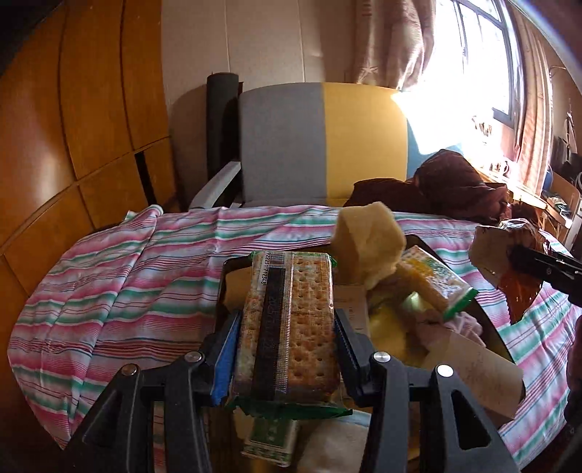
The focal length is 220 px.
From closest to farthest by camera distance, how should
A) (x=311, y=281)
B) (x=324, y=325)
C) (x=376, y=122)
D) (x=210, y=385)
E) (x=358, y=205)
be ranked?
(x=210, y=385)
(x=324, y=325)
(x=311, y=281)
(x=358, y=205)
(x=376, y=122)

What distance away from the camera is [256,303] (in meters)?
0.12

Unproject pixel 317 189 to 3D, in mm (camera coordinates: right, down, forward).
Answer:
(138, -287, 959)

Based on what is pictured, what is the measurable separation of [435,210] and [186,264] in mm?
577

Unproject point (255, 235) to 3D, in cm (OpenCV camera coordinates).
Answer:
(-5.7, -3.5, 40.4)

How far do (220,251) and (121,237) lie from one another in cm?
29.0

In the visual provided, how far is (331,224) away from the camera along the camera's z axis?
1.357 feet

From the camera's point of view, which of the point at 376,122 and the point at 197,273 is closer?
the point at 197,273

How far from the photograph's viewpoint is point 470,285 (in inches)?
10.36

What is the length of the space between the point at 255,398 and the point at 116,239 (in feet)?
1.77

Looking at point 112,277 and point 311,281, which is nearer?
point 311,281

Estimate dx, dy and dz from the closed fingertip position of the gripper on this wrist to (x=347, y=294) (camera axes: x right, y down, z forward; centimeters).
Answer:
(5.6, 0.2, 6.6)

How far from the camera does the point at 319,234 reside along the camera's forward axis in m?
0.39

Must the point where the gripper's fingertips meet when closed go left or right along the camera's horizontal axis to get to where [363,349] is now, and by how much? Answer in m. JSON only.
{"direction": "right", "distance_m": 0.032}

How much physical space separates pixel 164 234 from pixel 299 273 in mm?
415

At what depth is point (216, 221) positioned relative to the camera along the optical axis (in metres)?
0.45

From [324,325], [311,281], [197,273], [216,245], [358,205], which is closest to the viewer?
[324,325]

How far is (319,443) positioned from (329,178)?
3.133 ft

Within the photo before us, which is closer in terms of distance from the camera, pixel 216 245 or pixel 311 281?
pixel 311 281

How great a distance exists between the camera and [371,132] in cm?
82.1

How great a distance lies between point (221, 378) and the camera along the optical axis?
0.241 feet

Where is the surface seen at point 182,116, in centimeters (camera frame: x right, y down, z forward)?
(-61.6, -81.6, 104.0)

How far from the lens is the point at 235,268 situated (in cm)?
26.8

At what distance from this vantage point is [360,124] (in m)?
0.81

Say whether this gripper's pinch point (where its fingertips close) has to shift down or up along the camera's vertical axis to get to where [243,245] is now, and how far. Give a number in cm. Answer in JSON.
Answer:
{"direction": "up", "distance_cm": 5.0}

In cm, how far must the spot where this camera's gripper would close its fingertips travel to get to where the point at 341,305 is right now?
7.7

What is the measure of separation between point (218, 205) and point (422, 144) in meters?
1.04
